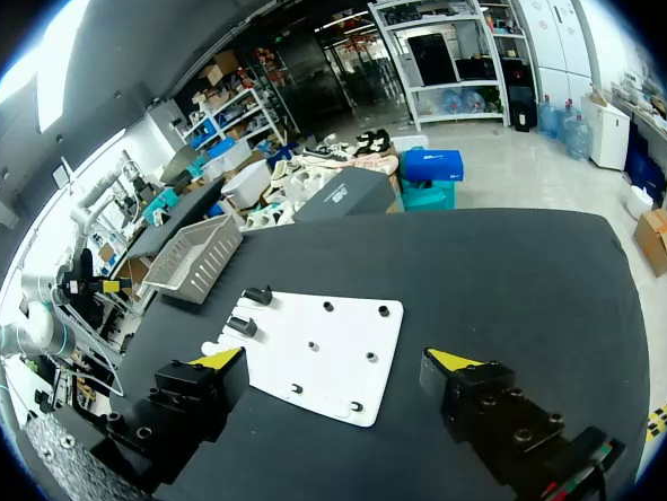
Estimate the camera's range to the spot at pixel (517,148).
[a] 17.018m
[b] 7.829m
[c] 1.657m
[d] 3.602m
c
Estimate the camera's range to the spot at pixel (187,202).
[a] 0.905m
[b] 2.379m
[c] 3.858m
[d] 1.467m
d
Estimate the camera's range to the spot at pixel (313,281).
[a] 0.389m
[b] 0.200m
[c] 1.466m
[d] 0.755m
a
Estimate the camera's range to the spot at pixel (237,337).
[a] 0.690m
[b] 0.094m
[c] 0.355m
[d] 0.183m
c
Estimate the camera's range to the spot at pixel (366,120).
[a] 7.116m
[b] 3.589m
b
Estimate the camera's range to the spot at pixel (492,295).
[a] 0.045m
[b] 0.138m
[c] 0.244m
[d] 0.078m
c
